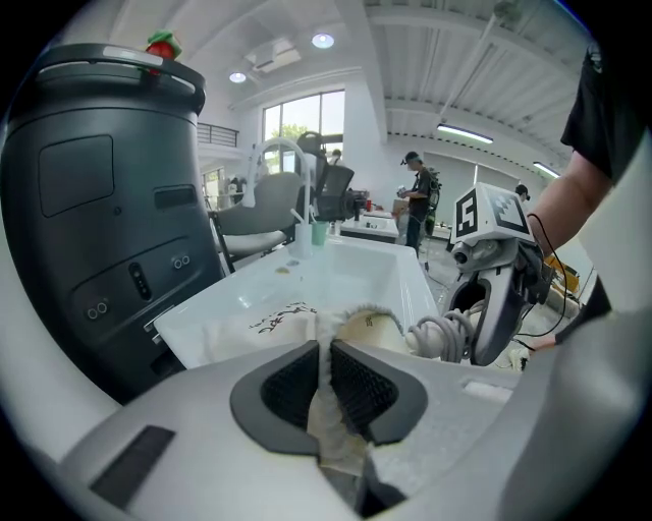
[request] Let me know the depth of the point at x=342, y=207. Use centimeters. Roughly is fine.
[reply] 184 centimeters
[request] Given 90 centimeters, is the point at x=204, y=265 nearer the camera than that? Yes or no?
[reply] yes
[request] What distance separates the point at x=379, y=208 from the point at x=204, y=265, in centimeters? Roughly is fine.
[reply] 454 centimeters
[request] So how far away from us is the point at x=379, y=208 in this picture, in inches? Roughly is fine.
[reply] 165 inches
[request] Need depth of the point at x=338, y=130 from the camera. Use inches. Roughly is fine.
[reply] 159 inches
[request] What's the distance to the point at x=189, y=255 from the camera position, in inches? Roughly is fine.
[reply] 13 inches
